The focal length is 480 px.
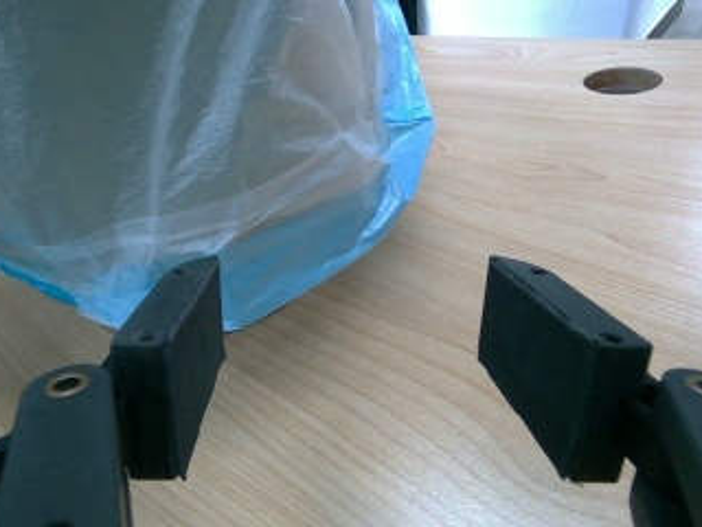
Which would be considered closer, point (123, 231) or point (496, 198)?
point (123, 231)

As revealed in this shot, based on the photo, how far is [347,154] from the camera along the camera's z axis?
175 mm

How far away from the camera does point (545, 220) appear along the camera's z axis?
0.847 feet

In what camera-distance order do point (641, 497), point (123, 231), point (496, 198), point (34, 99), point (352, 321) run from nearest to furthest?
point (641, 497) → point (34, 99) → point (123, 231) → point (352, 321) → point (496, 198)

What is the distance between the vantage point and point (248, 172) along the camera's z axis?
159mm

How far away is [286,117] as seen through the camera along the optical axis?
155mm

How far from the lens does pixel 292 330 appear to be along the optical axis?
0.227 meters

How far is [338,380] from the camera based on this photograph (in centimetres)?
20.1

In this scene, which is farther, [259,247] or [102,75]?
[259,247]

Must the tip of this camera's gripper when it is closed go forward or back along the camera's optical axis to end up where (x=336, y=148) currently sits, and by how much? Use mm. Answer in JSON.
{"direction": "forward", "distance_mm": 58}

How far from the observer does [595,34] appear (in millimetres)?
1545

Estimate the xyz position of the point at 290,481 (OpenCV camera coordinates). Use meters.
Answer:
(-0.022, 0.079, 0.171)

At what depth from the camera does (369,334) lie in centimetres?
21.8

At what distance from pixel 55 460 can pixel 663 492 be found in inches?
2.96

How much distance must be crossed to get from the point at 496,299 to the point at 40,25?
134 mm

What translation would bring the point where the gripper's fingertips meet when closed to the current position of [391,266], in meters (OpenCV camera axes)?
(0.021, -0.005, 0.137)

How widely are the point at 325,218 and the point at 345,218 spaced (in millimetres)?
11

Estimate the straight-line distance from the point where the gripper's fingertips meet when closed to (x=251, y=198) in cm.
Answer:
6.7

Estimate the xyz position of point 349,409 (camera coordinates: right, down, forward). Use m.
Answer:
(-0.001, 0.058, 0.190)

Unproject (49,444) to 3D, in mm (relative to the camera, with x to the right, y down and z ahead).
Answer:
(-35, 21, 52)

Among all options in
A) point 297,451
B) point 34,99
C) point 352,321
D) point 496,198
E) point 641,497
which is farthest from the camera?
point 496,198

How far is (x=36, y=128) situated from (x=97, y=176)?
0.022 metres

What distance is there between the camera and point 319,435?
0.183m

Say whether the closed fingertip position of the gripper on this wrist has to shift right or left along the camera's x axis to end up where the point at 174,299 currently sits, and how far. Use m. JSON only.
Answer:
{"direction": "left", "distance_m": 0.030}

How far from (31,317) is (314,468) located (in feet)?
0.661

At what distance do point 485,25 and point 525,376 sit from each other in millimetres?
1861
